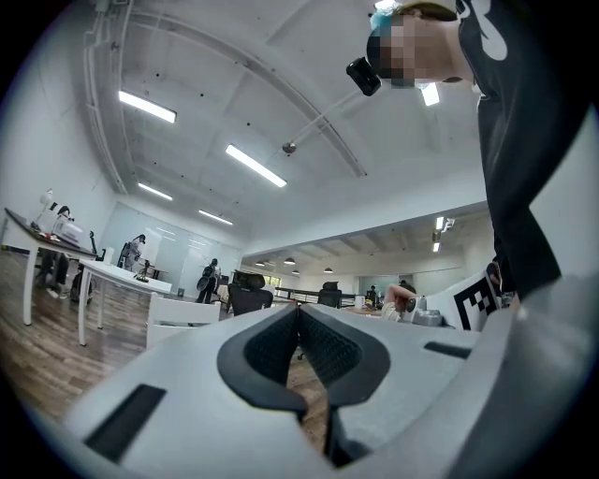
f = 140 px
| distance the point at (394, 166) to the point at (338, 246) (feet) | 14.3 |
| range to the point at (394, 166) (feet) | 7.8 |
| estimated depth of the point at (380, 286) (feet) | 19.5 |
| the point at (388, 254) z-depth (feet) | 20.1 |
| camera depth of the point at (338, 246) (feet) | 20.8 |
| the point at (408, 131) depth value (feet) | 5.9 |
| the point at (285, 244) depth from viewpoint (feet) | 13.7 |
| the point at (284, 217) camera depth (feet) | 15.4 |
